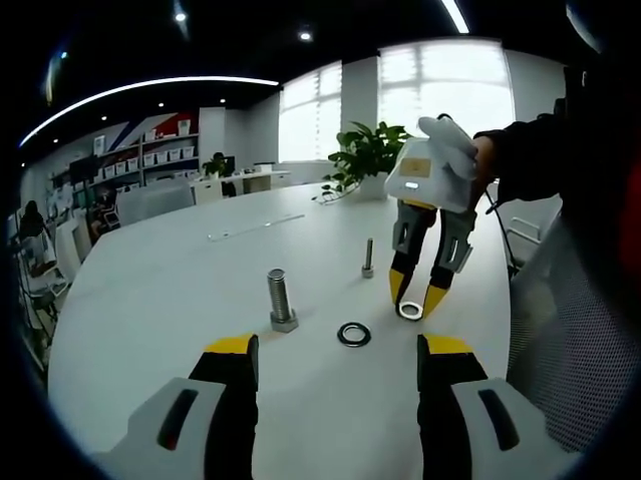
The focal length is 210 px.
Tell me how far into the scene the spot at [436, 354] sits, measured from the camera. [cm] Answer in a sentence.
In this image, the depth of the spot at [436, 354] is roughly 7.4 centimetres.

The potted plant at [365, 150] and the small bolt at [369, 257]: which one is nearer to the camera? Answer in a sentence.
Out of the potted plant at [365, 150] and the small bolt at [369, 257], closest to the camera is the small bolt.

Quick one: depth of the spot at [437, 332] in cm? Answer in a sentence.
From where the picture was taken, the spot at [437, 332] is about 19.8 centimetres away.

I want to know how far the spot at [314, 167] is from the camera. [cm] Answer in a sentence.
The distance between the lens and the spot at [314, 167] is 365.1 centimetres.

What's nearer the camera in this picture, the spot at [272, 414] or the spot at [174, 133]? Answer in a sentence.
In the depth comparison of the spot at [272, 414] and the spot at [174, 133], the closer one is the spot at [272, 414].

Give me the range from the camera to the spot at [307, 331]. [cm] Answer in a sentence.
From where the picture was taken, the spot at [307, 331] is about 21.6 centimetres away.

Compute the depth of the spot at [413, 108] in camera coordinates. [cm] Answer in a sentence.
The spot at [413, 108] lies at roughly 207.7 centimetres from the camera.

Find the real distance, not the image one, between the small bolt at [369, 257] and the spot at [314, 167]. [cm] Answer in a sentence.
The 3D distance between the small bolt at [369, 257] and the spot at [314, 167] comes to 359.8 centimetres.

